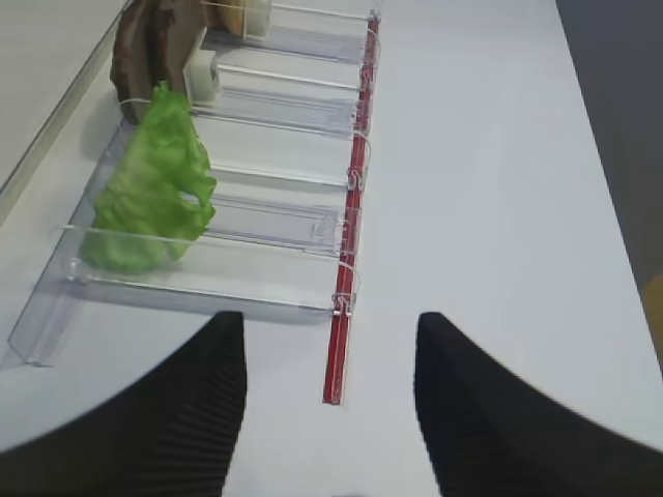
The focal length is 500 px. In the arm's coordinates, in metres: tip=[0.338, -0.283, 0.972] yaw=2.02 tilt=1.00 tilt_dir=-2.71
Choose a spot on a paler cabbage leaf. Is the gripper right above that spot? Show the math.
Paler cabbage leaf: at (150, 185)
Where the gripper would land: (320, 475)
Gap right in the picture ≈ -0.101 m
Gap up in the picture ≈ 0.143 m
Picture right, in the arm's axes = (cos(yaw), sin(yaw)) = (cos(2.02), sin(2.02)) = (-0.434, 0.901)
Picture up, in the arm's axes = (-sin(yaw), cos(yaw)) = (-0.901, -0.434)
Move = gap right × picture right + gap up × picture up = -0.101 × (-0.434, 0.901) + 0.143 × (-0.901, -0.434) = (-0.085, -0.153) m
Goal = tip + move = (0.338, -0.283) + (-0.085, -0.153) = (0.253, -0.436) m
Distance to move = √((-0.085)² + (-0.153)²) = 0.175 m
Lined up (within 0.02 m)? 0.175 ≥ 0.02, so no
